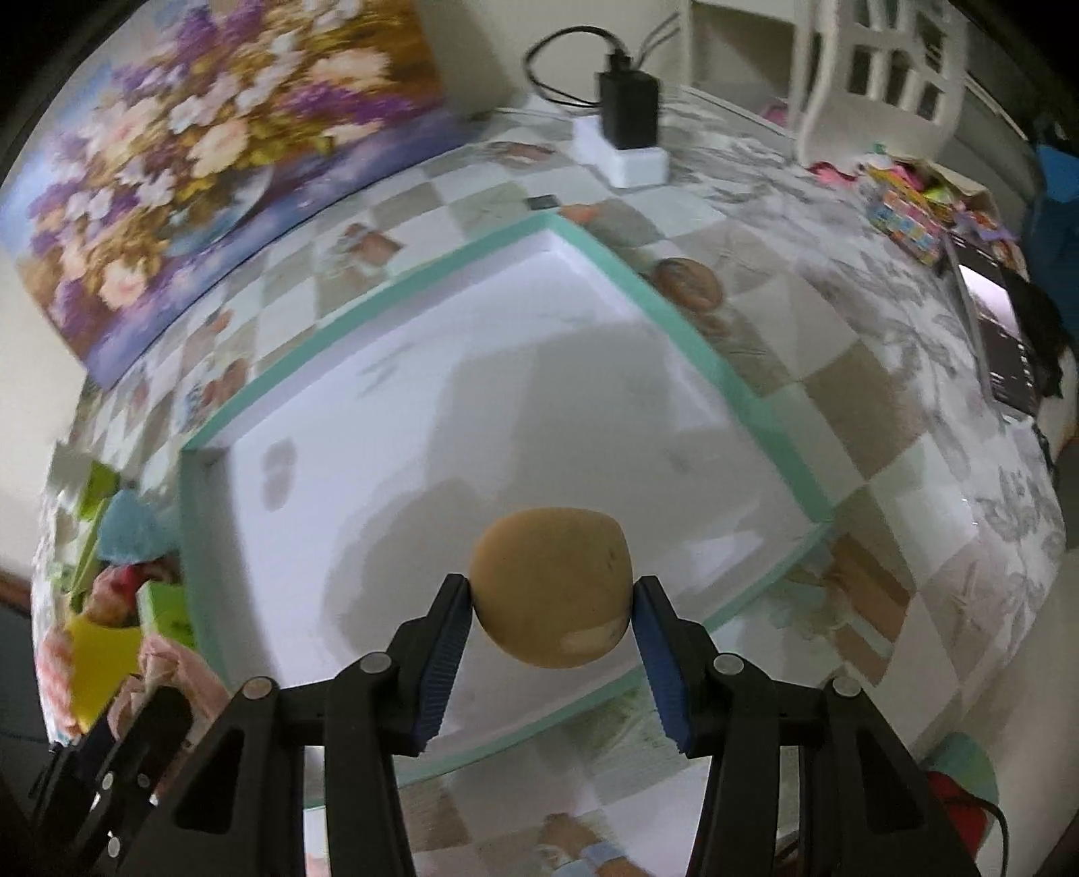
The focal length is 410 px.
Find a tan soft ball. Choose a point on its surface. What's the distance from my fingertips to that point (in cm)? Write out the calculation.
Where the fingertips would meet: pixel (550, 589), depth: about 12.9 cm
Tan soft ball: pixel (548, 573), depth: about 11.0 cm
Forward = object depth - fingertip depth = 11.0 - 12.9 = -1.9 cm
Right of the fingertips: about -0.1 cm
Down from the fingertips: about -1.0 cm
Distance = sqrt(forward^2 + right^2 + down^2) = sqrt((-1.9)^2 + (-0.1)^2 + (-1.0)^2) = 2.1 cm
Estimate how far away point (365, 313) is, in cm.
21.4
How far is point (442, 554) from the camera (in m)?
0.180
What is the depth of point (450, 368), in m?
0.215
